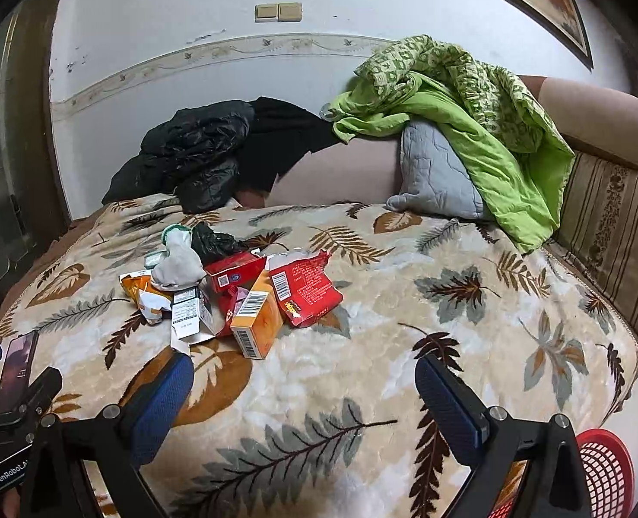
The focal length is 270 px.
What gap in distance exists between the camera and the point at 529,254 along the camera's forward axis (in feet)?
1.520

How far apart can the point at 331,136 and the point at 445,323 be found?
62.0 cm

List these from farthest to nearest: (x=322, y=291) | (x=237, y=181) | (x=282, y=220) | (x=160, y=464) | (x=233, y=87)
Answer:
(x=233, y=87)
(x=237, y=181)
(x=282, y=220)
(x=322, y=291)
(x=160, y=464)

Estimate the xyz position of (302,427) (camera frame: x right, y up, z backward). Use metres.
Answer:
(-0.012, -0.138, -0.186)

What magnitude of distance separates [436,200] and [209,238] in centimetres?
52.0

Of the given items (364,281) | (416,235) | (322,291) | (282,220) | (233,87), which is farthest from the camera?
(233,87)

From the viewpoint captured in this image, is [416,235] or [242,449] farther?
[416,235]

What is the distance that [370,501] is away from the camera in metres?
0.132

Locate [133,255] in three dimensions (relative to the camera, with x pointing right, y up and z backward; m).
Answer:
(-0.376, 0.014, -0.446)

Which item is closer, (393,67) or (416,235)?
(416,235)

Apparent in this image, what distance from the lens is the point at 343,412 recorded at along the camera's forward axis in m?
0.200

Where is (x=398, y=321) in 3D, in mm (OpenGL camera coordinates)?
(99, -76, -308)

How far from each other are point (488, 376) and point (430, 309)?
124mm

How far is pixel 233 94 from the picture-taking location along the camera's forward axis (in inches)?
31.77

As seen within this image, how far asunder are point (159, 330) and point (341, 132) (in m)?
0.691

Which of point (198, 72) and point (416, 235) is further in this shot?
point (198, 72)

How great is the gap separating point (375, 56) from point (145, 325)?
2.999 ft

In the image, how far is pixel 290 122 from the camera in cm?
73.3

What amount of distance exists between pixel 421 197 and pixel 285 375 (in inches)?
21.22

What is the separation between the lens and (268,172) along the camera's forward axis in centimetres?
69.2

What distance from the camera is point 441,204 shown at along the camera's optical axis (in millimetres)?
599

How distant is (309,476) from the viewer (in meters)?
0.150

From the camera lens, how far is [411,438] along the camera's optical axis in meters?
0.175
